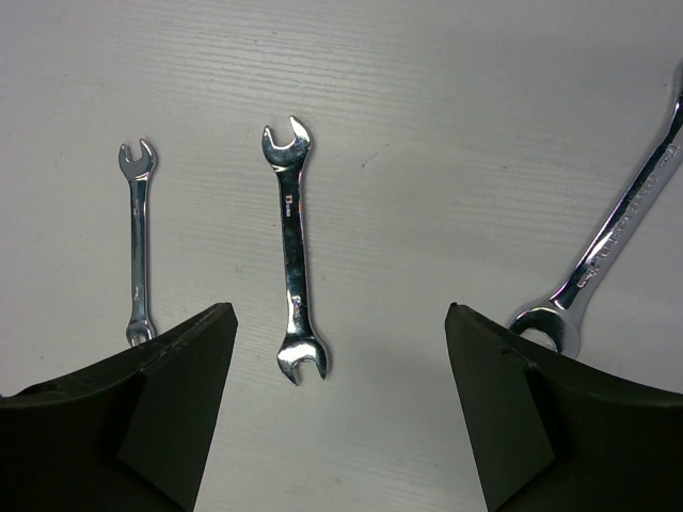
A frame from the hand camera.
Keeping the longer wrench near (614, 229) where it is, which way must the mid-size wrench near (294, 251) be moved to reach it, right or left?
Answer:
right
Quick one: left or right to back the gripper off from the small wrench near (136, 242)?
Answer:
right
